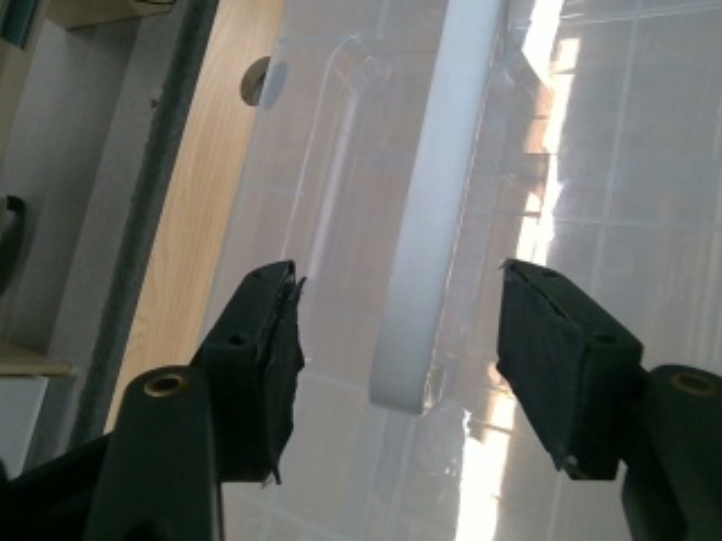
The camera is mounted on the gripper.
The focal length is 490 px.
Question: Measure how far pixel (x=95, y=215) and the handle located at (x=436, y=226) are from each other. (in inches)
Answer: 62.4

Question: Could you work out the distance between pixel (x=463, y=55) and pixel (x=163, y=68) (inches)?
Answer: 61.7

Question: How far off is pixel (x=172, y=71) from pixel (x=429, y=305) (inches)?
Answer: 61.4

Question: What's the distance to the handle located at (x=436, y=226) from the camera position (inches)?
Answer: 4.2

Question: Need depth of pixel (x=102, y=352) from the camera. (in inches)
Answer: 52.5

